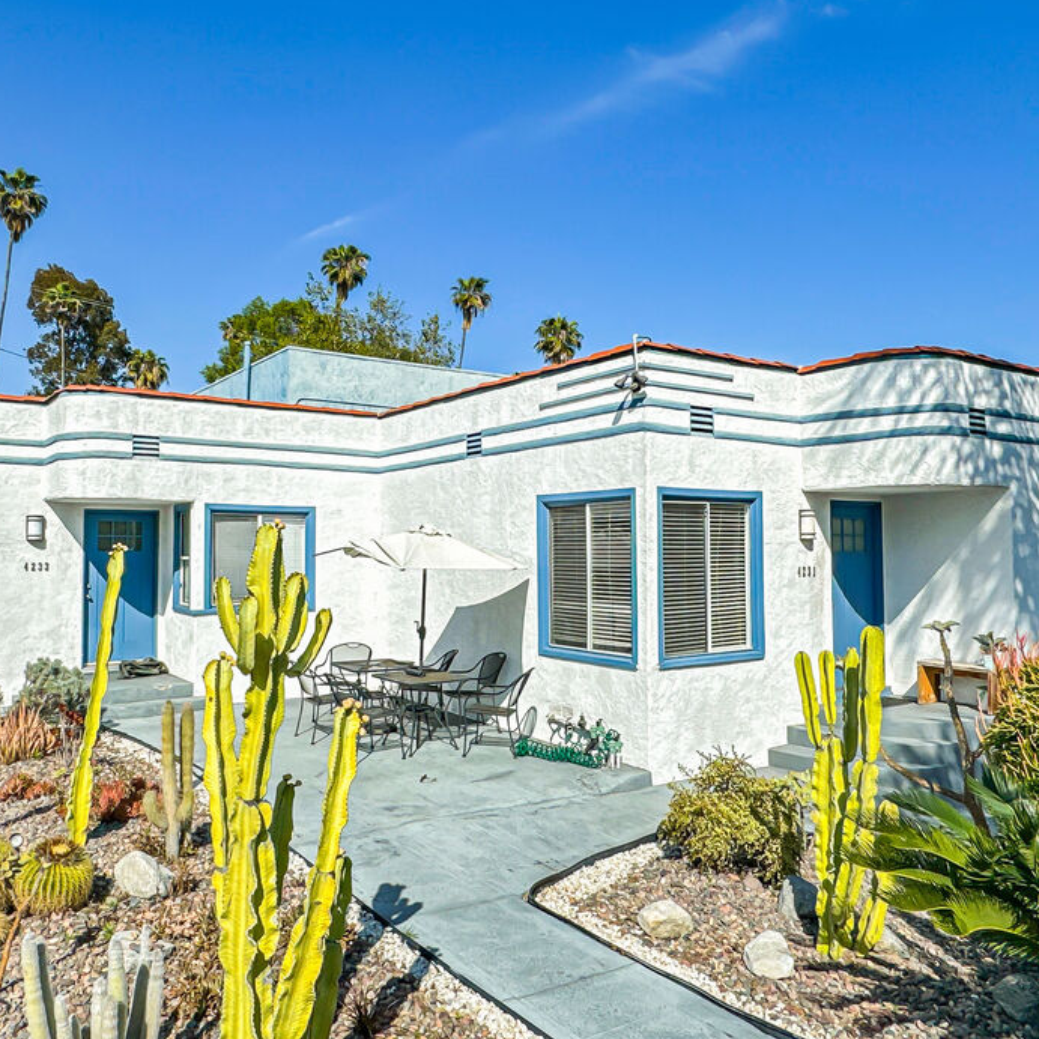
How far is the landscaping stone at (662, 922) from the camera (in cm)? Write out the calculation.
Endpoints: (637, 920), (693, 920)
Physical size: about 35.2 cm
Size in the image = 693 - 637 = 56 px
Focal length: about 900 px
Distance = focal length * physical size / size in the image = 900 * 35.2 / 56 = 565.7 cm
